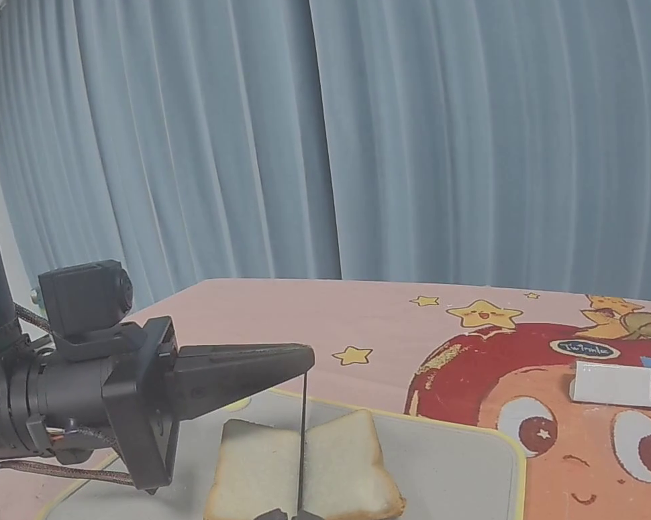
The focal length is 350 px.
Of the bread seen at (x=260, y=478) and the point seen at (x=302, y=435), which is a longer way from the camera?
point seen at (x=302, y=435)

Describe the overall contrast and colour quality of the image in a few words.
Slightly hazy, with muted colours.

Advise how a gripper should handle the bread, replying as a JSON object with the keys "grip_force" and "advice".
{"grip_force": "gentle", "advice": "Hold it lightly by the crust edges so the soft bread is not crushed or torn."}

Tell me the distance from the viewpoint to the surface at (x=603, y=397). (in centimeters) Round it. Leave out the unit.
20

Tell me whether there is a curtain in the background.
Yes, a blue one.

